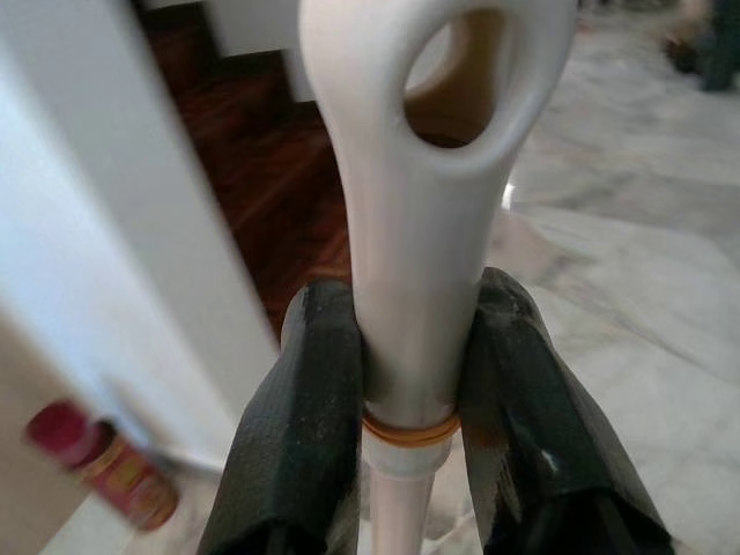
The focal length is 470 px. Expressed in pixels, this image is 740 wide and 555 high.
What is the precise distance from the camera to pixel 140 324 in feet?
2.322

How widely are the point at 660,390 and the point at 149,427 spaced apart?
1018 millimetres

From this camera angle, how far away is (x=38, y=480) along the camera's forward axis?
35.80 inches

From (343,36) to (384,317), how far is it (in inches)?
1.82

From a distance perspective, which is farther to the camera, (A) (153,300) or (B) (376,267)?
(A) (153,300)

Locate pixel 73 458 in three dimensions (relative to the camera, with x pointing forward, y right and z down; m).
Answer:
(0.799, -0.517, 0.313)

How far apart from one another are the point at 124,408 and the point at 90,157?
634 mm

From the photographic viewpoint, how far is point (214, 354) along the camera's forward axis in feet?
2.317

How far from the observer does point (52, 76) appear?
459 millimetres

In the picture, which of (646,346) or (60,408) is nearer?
(60,408)

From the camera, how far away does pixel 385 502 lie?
125mm

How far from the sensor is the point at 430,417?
0.295 ft

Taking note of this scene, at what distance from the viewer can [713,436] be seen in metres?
0.827

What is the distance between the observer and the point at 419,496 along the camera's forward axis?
0.124 m

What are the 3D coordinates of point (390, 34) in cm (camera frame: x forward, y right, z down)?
(7.7, 0.2, -4.0)

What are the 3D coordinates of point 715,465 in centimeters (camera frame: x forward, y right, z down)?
(79.8, 57.3, 32.3)

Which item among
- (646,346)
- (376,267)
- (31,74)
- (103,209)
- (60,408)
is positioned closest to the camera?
(376,267)

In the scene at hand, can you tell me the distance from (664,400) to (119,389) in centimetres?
103.4

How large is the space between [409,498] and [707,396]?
98.2 cm

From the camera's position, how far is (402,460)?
100 millimetres

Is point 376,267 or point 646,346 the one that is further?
point 646,346

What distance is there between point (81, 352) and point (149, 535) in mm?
378

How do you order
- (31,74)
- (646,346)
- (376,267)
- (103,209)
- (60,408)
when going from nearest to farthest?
(376,267), (31,74), (103,209), (60,408), (646,346)
